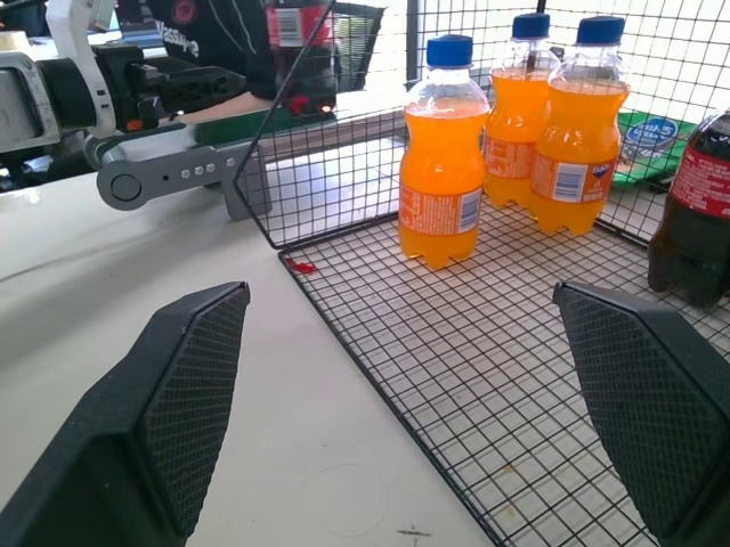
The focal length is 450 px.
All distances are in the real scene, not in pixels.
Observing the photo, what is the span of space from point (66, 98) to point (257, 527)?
307 mm

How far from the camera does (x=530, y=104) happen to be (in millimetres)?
363

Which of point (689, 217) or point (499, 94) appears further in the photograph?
point (499, 94)

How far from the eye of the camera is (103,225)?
1.491 ft

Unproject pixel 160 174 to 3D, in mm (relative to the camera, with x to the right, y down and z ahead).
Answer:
(-167, -81, 373)

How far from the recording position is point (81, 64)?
311 mm

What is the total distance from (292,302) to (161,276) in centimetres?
12.4

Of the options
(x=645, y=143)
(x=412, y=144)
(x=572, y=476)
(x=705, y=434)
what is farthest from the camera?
(x=645, y=143)

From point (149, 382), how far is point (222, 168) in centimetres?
37.5

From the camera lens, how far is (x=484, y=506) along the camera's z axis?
7.83 inches

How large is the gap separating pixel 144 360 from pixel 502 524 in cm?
18.6

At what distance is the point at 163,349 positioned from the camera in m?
0.066

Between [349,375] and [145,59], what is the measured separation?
292 mm

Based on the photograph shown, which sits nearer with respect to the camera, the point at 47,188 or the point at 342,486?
the point at 342,486

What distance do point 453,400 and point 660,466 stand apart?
0.186 metres

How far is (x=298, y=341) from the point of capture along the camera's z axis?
29.3 cm

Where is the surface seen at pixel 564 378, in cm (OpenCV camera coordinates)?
(11.8, 6.2, 25.8)

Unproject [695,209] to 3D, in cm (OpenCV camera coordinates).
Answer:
(20.6, -3.9, 27.4)

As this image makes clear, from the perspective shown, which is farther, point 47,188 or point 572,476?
point 47,188

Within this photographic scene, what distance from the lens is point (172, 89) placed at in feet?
1.159

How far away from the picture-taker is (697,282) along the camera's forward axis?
0.293 meters

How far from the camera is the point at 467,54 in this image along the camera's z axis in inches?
11.23

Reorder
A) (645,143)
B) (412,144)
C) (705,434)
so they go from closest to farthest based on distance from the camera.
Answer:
(705,434) < (412,144) < (645,143)
